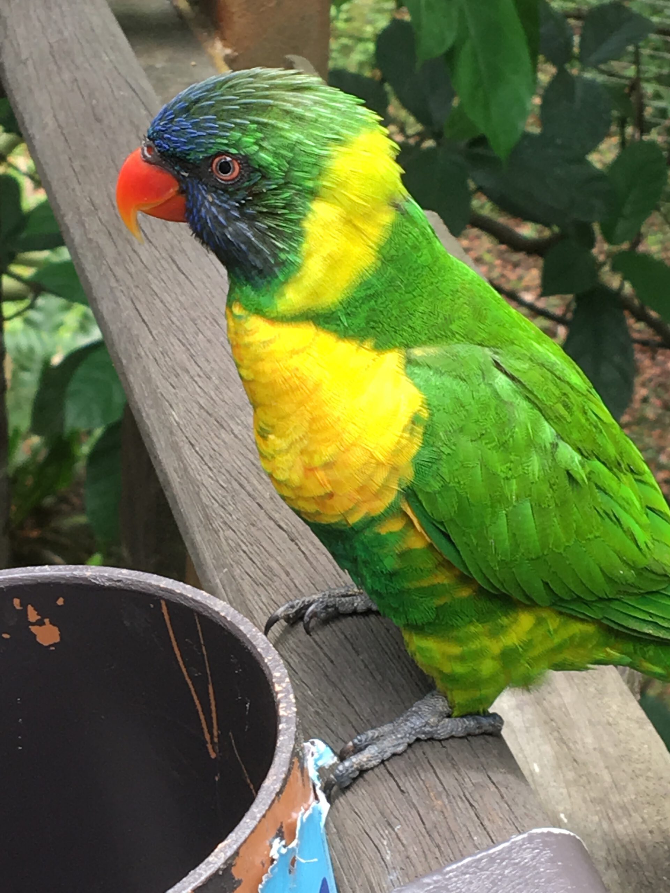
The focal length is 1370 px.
lens-to-green leaf at pixel column 541, row 183 distance ... 55.3cm
